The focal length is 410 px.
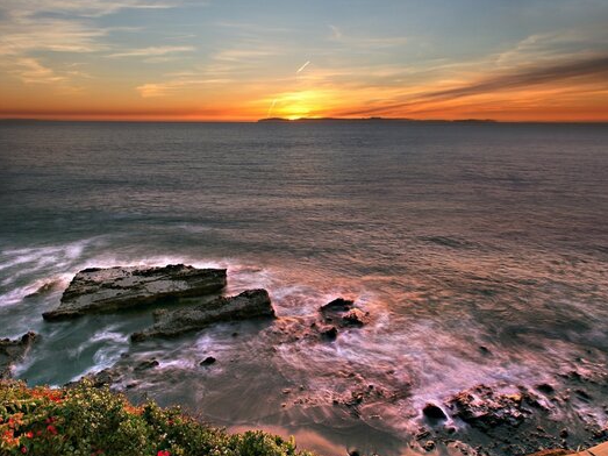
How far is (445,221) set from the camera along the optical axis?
57.5 m

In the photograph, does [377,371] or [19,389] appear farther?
[377,371]

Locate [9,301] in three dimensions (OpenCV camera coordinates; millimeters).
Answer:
(-23422, 5884, 31545)

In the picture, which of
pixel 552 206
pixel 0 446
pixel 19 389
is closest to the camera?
pixel 0 446

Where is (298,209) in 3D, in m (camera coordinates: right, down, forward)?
(-0.96, -2.86, 64.83)

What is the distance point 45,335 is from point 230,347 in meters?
12.9

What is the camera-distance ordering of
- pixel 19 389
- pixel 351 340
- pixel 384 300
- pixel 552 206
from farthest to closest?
pixel 552 206, pixel 384 300, pixel 351 340, pixel 19 389

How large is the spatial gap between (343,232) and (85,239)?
31665mm

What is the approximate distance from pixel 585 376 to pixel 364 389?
12383 millimetres

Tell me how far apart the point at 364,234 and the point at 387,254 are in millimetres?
7889

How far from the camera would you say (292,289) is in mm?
34861

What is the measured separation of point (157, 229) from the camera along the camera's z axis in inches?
2048

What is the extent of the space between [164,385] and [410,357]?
1453 cm

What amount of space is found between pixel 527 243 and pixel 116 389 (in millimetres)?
44676

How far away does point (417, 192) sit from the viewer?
8014 cm

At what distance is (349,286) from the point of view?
35402mm

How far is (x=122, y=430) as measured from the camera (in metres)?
11.5

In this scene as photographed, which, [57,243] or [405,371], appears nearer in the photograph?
[405,371]

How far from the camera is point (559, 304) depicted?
105ft

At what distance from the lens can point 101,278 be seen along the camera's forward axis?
33.1 meters

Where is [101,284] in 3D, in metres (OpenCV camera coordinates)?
(-16.35, 4.56, 32.26)

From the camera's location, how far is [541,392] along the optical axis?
21.5 m
